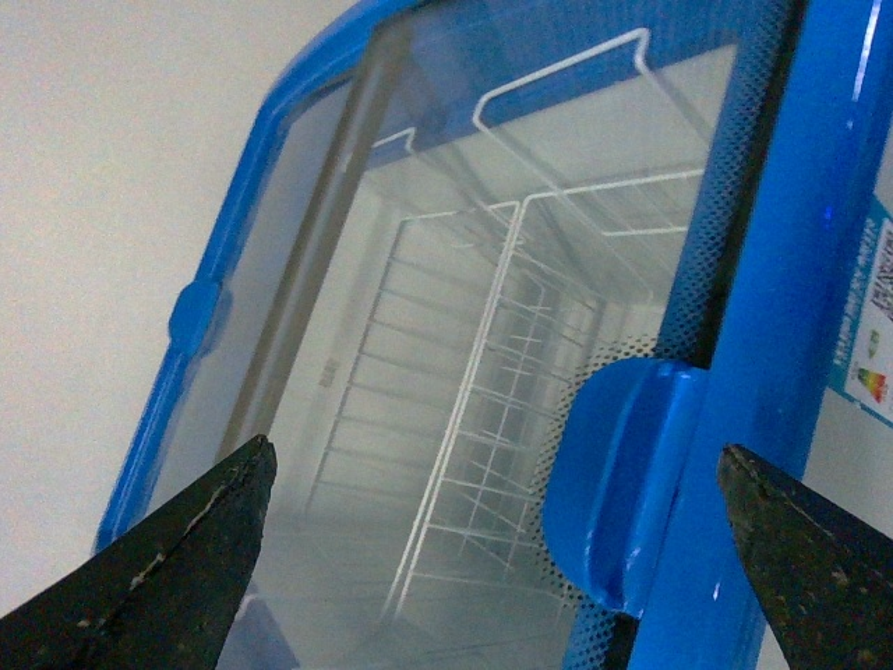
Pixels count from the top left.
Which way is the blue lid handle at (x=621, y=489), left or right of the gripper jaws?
right
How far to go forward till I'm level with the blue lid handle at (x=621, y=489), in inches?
about 1.6 in
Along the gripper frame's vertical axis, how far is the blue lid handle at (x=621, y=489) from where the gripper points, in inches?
1.9 in down
